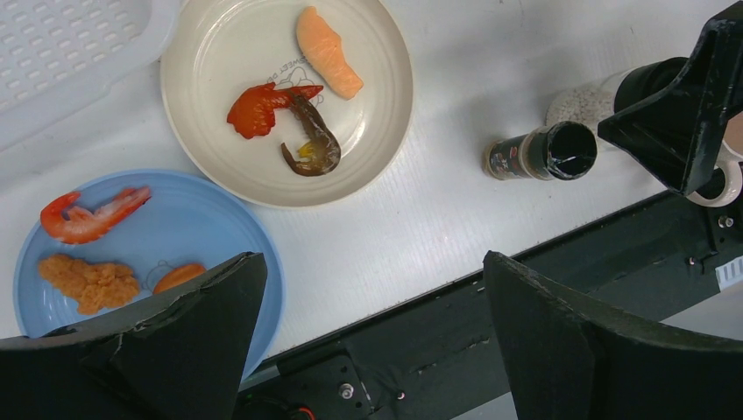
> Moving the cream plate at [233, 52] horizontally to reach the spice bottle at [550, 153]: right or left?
right
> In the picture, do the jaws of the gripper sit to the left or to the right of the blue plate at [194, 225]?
right
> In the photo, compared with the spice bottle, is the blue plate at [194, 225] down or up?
down
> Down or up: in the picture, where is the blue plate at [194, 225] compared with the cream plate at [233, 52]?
down
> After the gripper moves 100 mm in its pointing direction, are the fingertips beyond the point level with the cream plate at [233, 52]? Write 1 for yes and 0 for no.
0
